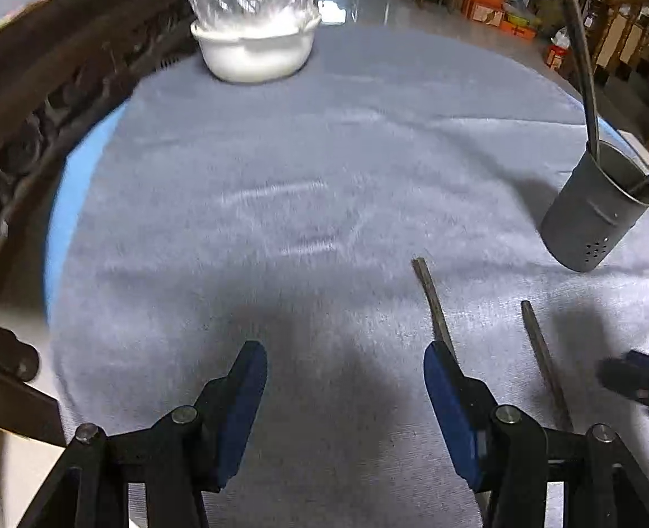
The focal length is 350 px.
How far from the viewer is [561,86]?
211.4cm

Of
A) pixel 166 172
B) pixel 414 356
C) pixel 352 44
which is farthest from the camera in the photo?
pixel 352 44

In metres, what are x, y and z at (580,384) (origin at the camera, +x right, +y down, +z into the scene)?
(0.194, 0.094, 0.198)

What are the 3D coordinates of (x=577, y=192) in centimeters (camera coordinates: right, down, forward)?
(20.8, -5.9, 22.5)

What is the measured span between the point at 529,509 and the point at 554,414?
0.20 metres

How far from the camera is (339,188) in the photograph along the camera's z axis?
0.992ft

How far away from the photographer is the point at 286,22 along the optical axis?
34.5cm

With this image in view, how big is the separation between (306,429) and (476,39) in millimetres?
3495

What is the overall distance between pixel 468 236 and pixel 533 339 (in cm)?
10.4

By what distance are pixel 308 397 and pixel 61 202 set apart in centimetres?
31.6

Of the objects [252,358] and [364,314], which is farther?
[364,314]

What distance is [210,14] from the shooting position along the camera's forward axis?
333 millimetres

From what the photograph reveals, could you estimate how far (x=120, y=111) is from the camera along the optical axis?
38.3cm

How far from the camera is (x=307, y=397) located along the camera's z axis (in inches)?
7.77

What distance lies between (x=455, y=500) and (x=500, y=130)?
0.41m

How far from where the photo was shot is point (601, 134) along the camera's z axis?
42.2 cm

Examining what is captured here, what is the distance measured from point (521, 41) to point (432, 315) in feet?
13.60

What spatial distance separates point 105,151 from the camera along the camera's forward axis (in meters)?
0.33

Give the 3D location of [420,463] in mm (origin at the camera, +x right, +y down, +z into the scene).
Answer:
(55, 118, 173)

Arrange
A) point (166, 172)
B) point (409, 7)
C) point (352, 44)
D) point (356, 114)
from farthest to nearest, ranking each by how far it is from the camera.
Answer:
point (409, 7)
point (352, 44)
point (356, 114)
point (166, 172)

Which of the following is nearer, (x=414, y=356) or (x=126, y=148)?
(x=414, y=356)

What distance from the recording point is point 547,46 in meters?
2.80

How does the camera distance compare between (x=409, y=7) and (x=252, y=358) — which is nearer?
(x=252, y=358)
